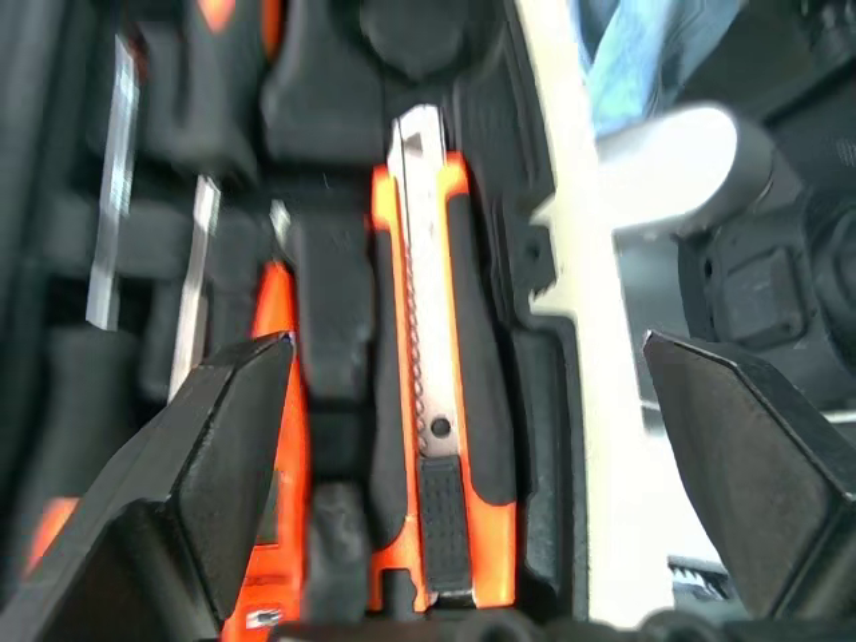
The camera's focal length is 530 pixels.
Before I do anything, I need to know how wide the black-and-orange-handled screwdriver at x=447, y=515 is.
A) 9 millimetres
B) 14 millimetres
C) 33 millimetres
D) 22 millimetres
C

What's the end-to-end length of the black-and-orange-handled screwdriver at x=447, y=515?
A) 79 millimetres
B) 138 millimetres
B

